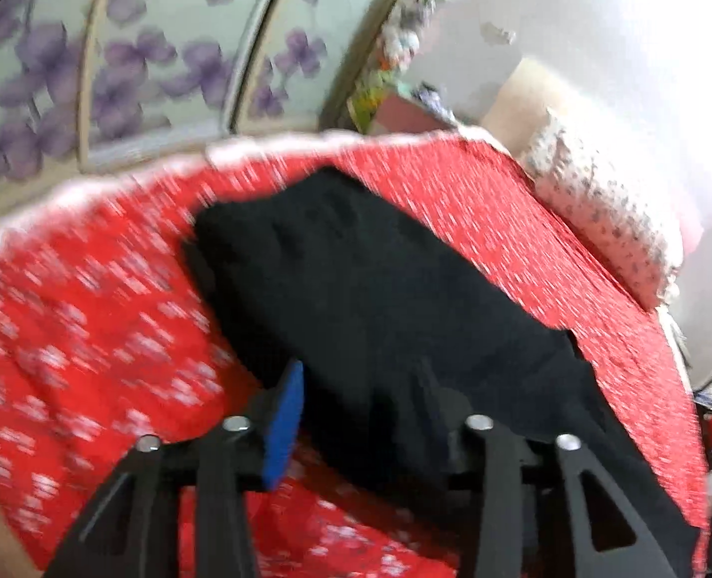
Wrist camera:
Measure the straight-line distance from pixel (143, 297) to pixel (469, 116). (Unit: mm) 1837
Report the depth value at pixel (403, 118). (Unit: mm) 1376
How far is the flowered pillow @ (609, 213) from me, looking through this camera? (Unit: mm) 744
